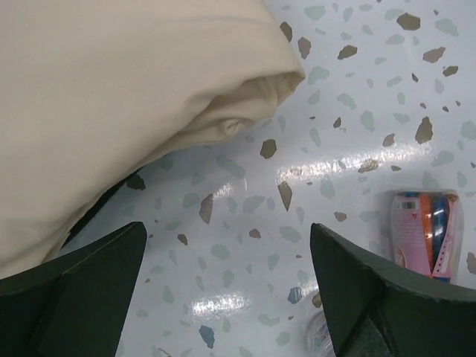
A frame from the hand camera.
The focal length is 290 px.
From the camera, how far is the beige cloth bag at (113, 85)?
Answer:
0.131 metres.
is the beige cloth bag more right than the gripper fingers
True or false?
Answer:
False.
